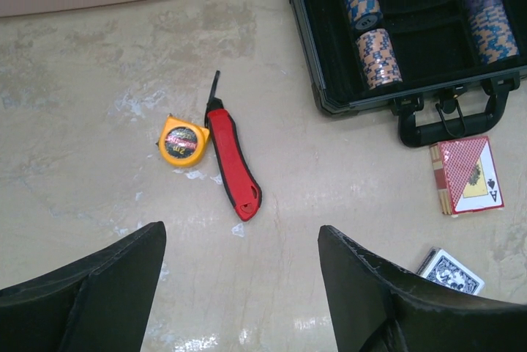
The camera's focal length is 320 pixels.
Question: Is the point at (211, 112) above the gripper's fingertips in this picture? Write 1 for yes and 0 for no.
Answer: 1.

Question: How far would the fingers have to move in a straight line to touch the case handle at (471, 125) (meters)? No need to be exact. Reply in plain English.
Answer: The distance separating the case handle at (471, 125) from the fingertips is 0.38 m.

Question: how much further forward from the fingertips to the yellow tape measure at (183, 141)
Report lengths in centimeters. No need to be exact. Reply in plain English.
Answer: The approach-axis offset between the TCP and the yellow tape measure at (183, 141) is 21 cm.

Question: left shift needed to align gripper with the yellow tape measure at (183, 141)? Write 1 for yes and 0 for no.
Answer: 1

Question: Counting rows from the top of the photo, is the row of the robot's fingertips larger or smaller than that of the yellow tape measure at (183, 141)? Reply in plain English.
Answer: The row number is larger for the robot's fingertips.

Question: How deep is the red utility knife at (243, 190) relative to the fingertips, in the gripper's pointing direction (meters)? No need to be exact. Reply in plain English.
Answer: Along where the gripper points, the separation between its tips and the red utility knife at (243, 190) is 0.16 m.

